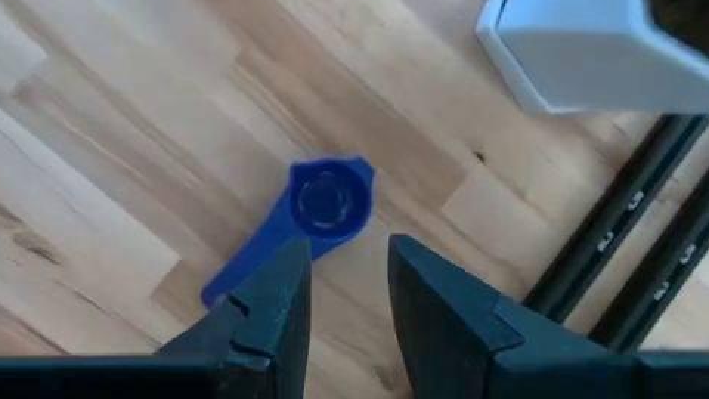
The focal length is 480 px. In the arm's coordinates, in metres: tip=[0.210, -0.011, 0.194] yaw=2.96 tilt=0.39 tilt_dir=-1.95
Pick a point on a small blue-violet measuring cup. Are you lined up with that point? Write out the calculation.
Small blue-violet measuring cup: at (322, 201)
Spot straight below the gripper: (301, 209)
Offset right in the picture ~ 0.013 m
Offset up in the picture ~ 0.005 m
Picture right, in the arm's axes = (cos(yaw), sin(yaw)) = (cos(2.96), sin(2.96)) = (-0.984, 0.181)
Picture up, in the arm's axes = (-sin(yaw), cos(yaw)) = (-0.181, -0.984)
Move = offset right * picture right + offset up * picture up = 0.013 * (-0.984, 0.181) + 0.005 * (-0.181, -0.984) = (-0.014, -0.003) m
Goal = tip + move = (0.210, -0.011) + (-0.014, -0.003) = (0.196, -0.014) m
Distance to move = sqrt((-0.014)**2 + (-0.003)**2) = 0.014 m
Lined up (within 0.02 m)? 0.014 < 0.02, so yes
